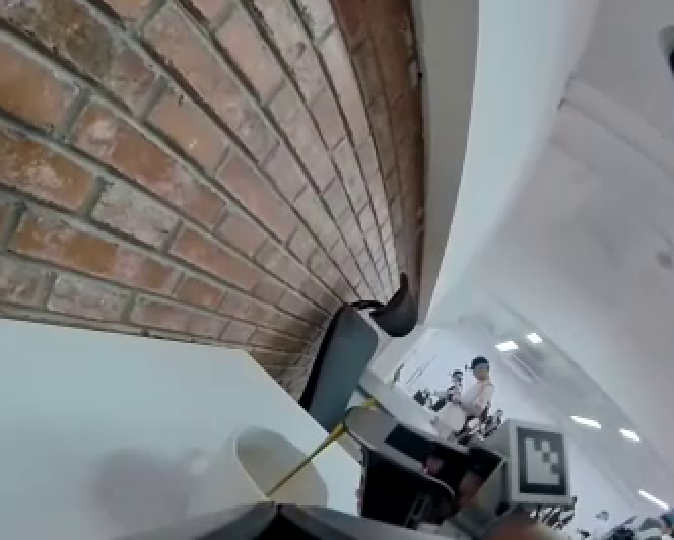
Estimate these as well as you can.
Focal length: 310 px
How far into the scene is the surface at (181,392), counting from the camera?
The camera is 35.5 centimeters from the surface at (181,392).

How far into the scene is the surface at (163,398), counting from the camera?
The camera is 31.5 centimeters from the surface at (163,398).

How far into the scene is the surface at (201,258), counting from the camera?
The camera is 45.0 centimeters from the surface at (201,258).

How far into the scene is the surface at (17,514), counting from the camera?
The camera is 8.6 centimeters from the surface at (17,514).

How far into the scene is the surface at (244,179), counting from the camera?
The camera is 44.5 centimeters from the surface at (244,179).

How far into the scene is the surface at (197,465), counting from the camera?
The camera is 25.4 centimeters from the surface at (197,465).

